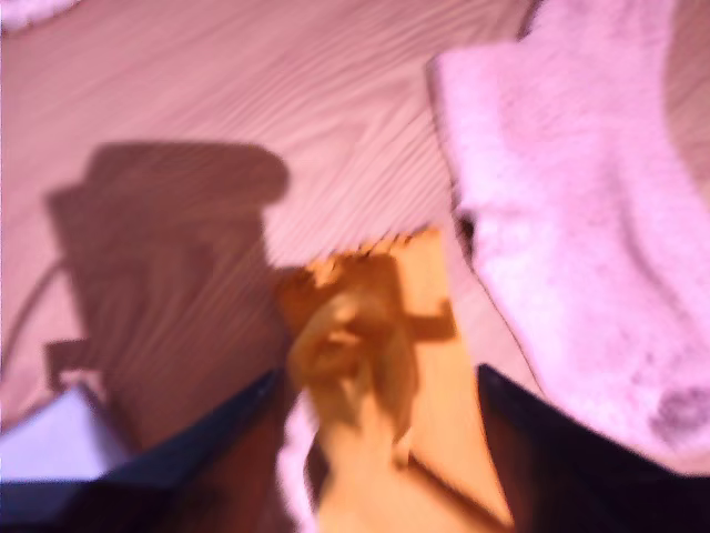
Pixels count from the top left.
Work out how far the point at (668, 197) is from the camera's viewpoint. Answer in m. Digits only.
0.265
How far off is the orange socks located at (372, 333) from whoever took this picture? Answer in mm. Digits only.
219
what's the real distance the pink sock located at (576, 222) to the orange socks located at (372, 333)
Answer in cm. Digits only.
11.9
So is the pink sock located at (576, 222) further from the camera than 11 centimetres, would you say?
Yep
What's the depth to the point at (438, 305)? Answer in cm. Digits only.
25.4
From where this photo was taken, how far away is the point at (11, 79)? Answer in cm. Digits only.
23.6
